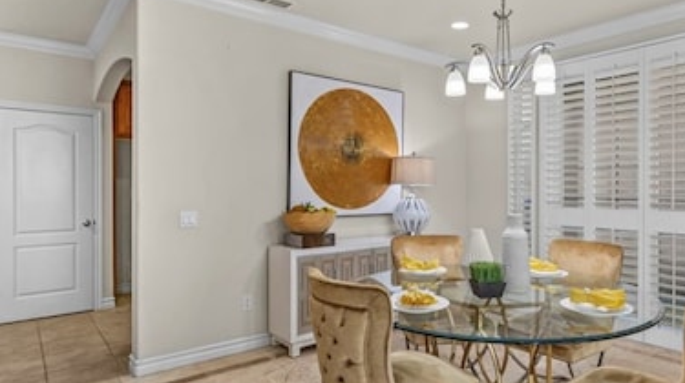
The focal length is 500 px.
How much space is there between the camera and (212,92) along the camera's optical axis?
3737 mm

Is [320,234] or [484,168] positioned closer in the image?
[320,234]

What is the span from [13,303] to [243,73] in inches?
125

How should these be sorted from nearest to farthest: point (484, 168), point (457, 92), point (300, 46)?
point (457, 92) < point (300, 46) < point (484, 168)

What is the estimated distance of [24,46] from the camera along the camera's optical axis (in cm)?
502

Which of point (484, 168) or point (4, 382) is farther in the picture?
point (484, 168)

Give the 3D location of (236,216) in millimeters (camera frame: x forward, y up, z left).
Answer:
(3856, -181, 756)

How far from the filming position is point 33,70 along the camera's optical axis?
510cm

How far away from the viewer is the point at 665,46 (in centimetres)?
347

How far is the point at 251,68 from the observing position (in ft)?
12.8

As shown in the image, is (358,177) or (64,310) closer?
(358,177)

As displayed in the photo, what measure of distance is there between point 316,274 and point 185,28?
2.40 metres

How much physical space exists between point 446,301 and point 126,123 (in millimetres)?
4815

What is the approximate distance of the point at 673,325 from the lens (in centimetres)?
346

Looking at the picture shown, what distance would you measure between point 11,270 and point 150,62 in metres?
2.80

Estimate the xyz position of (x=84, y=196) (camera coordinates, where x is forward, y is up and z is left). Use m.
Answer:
(5.39, -0.04, 2.52)

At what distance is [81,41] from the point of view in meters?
5.02

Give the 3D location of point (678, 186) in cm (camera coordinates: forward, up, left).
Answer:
(340, 3, -247)

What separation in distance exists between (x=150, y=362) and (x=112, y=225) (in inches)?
96.3

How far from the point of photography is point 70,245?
17.5ft

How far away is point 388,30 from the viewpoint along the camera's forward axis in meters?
4.27

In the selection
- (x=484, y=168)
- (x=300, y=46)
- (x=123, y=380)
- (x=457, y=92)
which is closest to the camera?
(x=457, y=92)

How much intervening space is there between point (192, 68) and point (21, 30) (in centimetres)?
209
